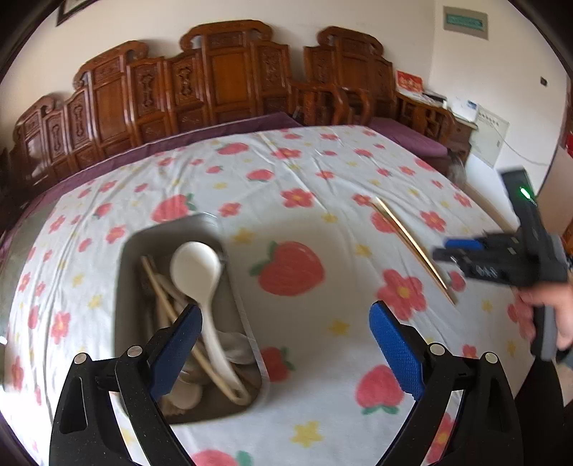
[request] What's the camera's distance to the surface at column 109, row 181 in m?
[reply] 0.428
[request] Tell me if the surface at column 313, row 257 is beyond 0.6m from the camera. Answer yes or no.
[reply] No.
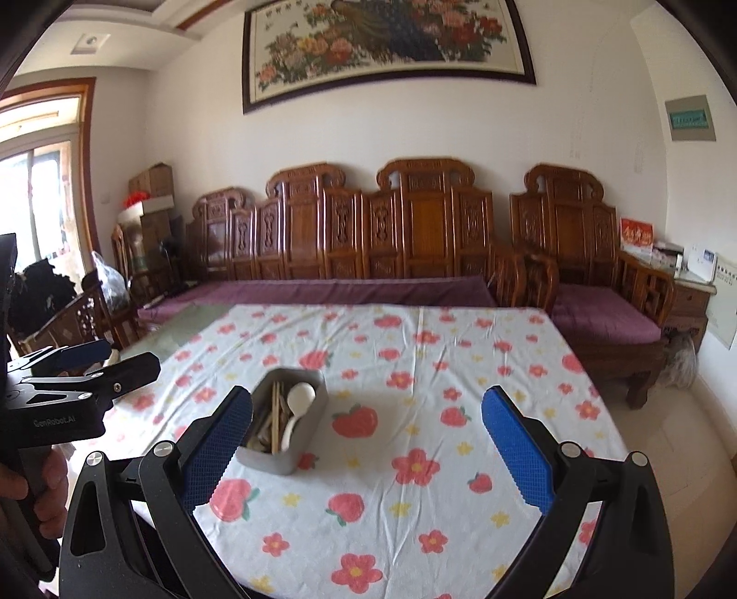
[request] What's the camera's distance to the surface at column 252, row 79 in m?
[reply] 1.298
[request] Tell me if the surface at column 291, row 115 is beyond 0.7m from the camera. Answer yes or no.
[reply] Yes.
